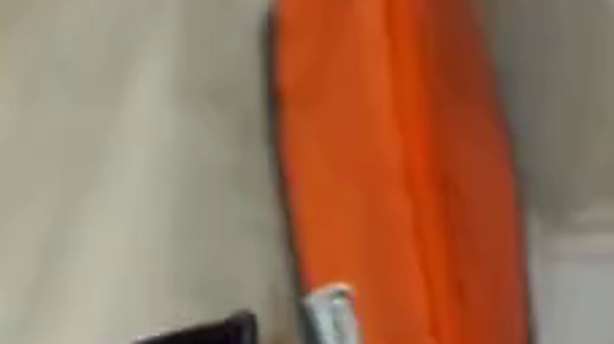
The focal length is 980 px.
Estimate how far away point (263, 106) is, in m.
0.405
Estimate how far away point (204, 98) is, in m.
0.406
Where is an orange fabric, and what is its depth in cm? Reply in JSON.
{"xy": [404, 201], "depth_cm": 29.9}
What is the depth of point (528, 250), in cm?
38.8
